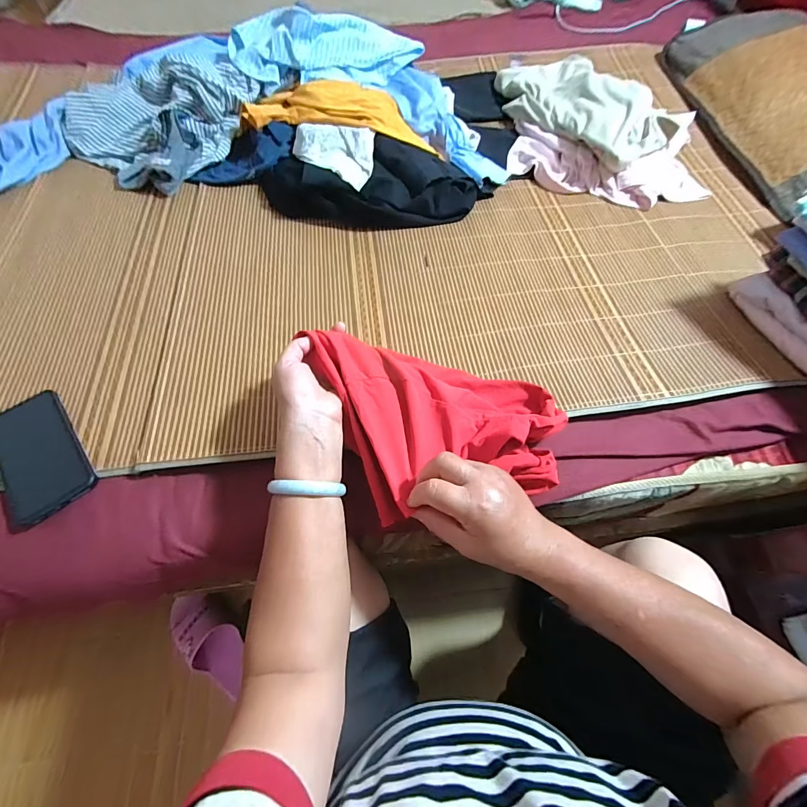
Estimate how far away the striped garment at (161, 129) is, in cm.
68.3
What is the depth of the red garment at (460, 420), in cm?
41.4
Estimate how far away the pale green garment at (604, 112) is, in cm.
76.9
